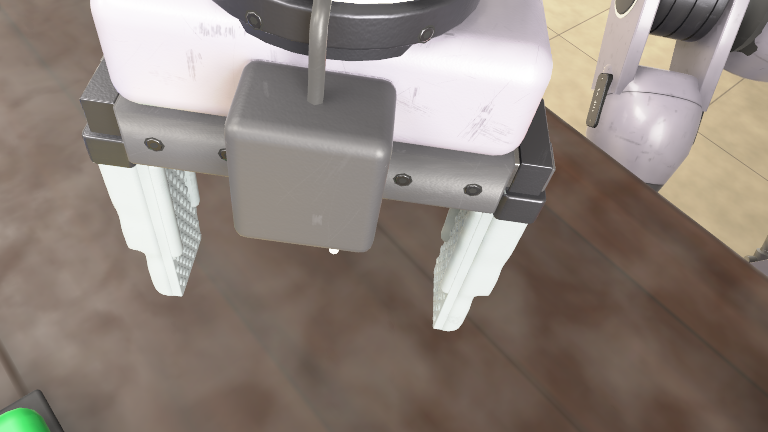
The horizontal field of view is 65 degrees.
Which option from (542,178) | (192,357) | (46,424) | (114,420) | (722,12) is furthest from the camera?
(722,12)

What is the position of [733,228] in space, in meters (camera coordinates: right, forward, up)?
(0.825, 1.413, -0.030)

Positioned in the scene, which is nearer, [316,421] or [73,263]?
[316,421]

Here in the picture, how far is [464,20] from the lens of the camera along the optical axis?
0.121 m

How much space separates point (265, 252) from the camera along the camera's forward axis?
310 millimetres

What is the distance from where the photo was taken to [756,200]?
4.859ft

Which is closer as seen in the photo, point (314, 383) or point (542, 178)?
point (542, 178)

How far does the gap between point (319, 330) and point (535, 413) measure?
0.108m

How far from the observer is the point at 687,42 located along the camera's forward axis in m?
0.726

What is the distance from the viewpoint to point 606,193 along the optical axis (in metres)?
0.368

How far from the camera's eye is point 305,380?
272 mm

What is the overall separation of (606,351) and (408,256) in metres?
0.111

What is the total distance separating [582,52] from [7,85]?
1672 mm

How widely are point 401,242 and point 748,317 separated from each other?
193 mm

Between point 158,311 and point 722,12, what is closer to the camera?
point 158,311

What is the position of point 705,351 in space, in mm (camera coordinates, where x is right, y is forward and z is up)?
(166, 309, -70)

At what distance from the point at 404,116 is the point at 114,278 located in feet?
0.705

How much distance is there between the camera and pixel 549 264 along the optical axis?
0.330 metres

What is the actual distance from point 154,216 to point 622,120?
607 millimetres

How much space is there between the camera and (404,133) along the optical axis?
0.444 ft

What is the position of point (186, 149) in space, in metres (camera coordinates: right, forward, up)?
(-0.048, 0.146, 0.016)

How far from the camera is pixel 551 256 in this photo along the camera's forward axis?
0.333 metres

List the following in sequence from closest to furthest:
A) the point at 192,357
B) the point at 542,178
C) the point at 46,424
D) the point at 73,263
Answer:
the point at 542,178 → the point at 46,424 → the point at 192,357 → the point at 73,263
